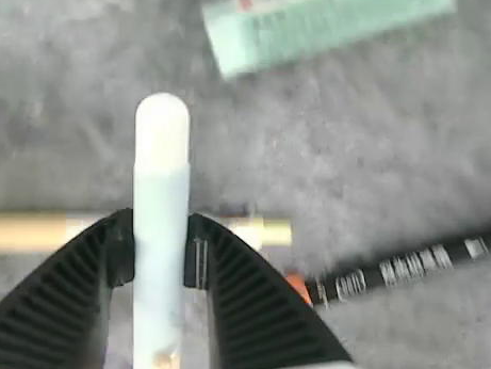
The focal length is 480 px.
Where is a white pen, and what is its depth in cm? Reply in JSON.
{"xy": [161, 191], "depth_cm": 11.2}
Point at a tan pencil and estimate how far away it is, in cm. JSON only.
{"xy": [25, 233], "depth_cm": 16.6}
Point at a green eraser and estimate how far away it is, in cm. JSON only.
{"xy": [330, 4], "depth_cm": 12.1}
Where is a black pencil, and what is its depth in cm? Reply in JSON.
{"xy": [399, 269], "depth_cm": 17.8}
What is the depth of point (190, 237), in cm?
12.1
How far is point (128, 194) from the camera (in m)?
0.17
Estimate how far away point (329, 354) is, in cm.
8.1
